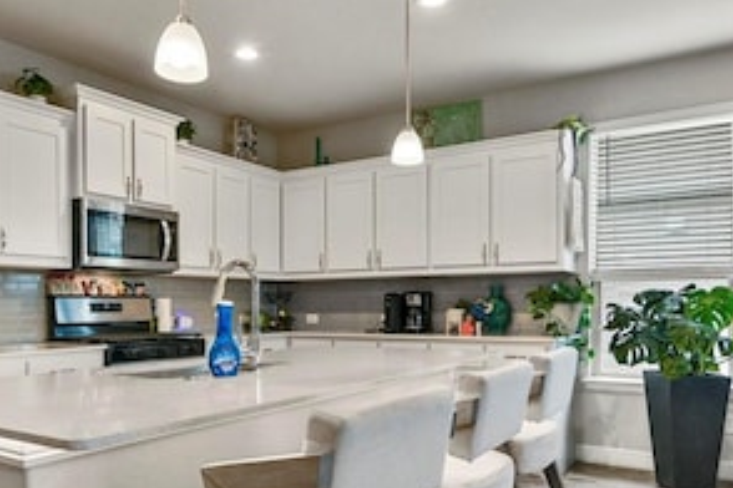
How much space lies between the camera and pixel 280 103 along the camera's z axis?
17.7 ft

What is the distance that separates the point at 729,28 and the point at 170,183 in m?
3.65

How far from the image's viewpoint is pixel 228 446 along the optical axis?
168 centimetres

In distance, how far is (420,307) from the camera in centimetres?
515

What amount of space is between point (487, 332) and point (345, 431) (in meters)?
4.02

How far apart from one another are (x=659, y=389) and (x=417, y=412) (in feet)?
10.7

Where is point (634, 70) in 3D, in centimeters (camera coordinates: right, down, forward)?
(185, -117, 473)

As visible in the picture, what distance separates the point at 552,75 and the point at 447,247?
56.5 inches

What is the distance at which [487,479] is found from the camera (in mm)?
1852

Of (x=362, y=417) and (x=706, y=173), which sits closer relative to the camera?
(x=362, y=417)

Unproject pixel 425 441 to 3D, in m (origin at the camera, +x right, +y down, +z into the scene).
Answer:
(0.12, 0.41, 1.28)

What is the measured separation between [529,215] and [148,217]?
8.67 ft

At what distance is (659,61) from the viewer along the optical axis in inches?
182

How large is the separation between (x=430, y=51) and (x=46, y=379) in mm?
3187

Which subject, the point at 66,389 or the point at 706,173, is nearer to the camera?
the point at 66,389

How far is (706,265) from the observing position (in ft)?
14.4

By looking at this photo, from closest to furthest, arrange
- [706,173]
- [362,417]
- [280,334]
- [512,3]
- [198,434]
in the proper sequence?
[362,417] → [198,434] → [512,3] → [706,173] → [280,334]

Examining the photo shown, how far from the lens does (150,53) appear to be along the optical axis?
167 inches

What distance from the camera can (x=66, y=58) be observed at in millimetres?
4322

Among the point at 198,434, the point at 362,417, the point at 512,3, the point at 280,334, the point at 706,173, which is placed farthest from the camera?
the point at 280,334

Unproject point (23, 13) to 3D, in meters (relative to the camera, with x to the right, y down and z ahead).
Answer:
(-1.93, -1.26, 3.65)

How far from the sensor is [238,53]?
14.1ft

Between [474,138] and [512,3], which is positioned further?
[474,138]
